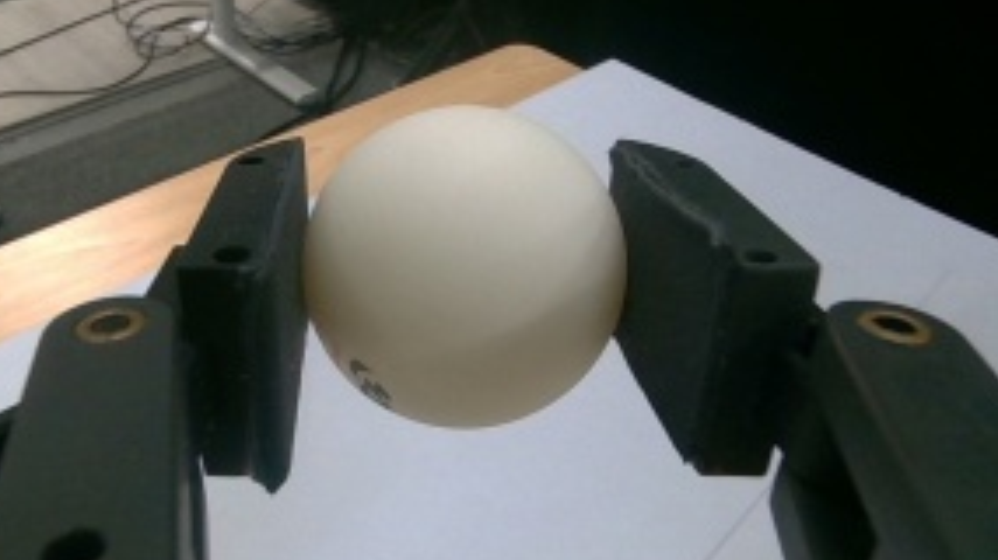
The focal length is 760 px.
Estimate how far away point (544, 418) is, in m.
0.367
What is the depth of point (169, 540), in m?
0.053
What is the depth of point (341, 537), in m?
0.313
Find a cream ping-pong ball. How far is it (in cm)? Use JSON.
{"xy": [463, 271], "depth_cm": 9.7}
